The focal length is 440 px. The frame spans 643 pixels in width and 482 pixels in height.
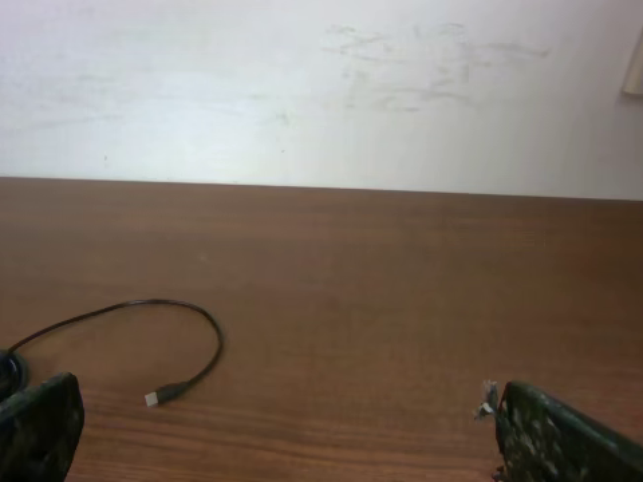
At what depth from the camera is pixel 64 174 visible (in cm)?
63.5

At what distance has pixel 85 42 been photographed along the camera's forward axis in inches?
21.26

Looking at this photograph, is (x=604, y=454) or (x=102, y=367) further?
(x=102, y=367)

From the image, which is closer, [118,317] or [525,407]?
[525,407]

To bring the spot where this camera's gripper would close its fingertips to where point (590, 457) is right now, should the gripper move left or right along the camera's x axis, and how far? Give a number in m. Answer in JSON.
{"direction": "right", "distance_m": 0.048}

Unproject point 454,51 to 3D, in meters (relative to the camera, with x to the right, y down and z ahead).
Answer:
(0.159, -0.227, 0.529)

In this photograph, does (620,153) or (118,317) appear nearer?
(118,317)

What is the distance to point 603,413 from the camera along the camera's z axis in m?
0.305

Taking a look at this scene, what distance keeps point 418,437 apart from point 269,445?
0.311 feet

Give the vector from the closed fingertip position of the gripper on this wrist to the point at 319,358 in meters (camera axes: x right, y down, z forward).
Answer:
(0.004, 0.056, 0.243)

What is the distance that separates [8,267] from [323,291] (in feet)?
1.082

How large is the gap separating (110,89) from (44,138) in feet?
0.450

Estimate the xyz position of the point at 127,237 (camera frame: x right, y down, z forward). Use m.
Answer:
(-0.225, -0.004, 0.491)

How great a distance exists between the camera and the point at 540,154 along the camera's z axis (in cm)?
58.5

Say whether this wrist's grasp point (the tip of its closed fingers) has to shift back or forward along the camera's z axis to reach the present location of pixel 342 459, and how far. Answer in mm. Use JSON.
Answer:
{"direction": "forward", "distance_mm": 170}

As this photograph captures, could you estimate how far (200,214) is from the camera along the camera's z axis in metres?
0.543

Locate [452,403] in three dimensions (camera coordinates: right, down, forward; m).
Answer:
(0.090, 0.112, 0.305)

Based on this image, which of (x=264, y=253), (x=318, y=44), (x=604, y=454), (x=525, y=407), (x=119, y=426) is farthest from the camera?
(x=318, y=44)

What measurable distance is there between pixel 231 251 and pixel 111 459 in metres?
0.249

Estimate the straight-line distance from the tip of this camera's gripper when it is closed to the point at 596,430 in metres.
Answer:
0.055

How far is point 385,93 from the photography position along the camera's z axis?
55.6 centimetres

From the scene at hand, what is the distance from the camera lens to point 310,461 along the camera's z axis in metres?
0.263

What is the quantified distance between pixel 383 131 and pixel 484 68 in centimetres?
13.9

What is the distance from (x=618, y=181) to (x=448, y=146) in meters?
0.231

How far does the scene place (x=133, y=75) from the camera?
21.98 inches

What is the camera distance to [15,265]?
43.5cm

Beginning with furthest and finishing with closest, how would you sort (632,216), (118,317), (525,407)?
1. (632,216)
2. (118,317)
3. (525,407)
